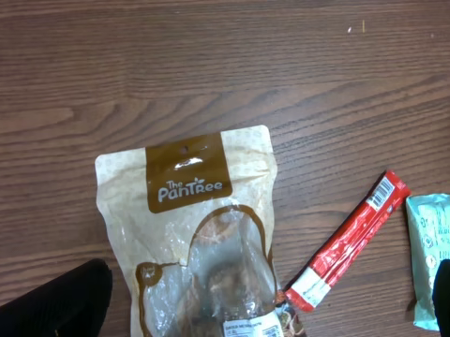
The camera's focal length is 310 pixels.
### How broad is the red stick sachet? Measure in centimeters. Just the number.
2.9

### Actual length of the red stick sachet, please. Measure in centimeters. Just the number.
15.7

